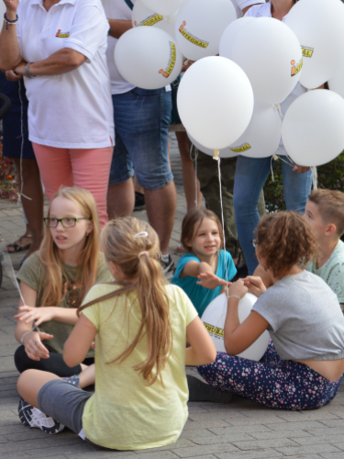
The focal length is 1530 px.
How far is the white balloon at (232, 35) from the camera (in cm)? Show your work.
Edges: (243, 17), (222, 56)
Physical size ≈ 24.5 cm
Size in the image = √((243 - 222)² + (56 - 17)²) = 44 px
Depth = focal length × physical size / size in the image = 1530 × 24.5 / 44 = 851.9 cm
